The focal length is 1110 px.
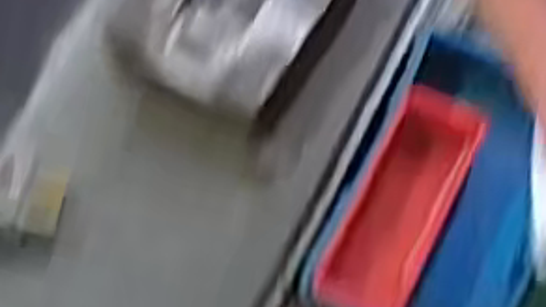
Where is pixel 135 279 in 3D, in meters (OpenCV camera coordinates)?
(-0.051, 0.046, 0.408)

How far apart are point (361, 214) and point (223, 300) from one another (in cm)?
6.0

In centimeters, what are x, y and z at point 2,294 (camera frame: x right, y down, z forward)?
(-9.8, 5.1, 40.1)

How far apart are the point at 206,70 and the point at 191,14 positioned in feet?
0.09

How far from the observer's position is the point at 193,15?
39.9 cm

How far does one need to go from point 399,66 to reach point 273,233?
77 mm

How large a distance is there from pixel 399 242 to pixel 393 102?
0.168 feet

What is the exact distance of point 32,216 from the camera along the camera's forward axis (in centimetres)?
37.9

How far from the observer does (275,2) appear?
1.254 ft

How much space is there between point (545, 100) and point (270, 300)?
0.18 m

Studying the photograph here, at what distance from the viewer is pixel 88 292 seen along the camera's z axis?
0.41 meters

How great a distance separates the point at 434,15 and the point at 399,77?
29 millimetres

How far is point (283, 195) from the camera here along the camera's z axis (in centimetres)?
39.8

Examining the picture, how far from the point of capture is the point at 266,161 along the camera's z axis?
1.309ft

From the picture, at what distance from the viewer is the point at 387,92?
16.11 inches

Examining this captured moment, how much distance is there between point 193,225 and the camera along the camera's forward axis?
405 mm

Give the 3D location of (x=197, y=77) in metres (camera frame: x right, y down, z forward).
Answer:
(-0.026, -0.026, 0.385)

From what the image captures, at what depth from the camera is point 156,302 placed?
16.05 inches
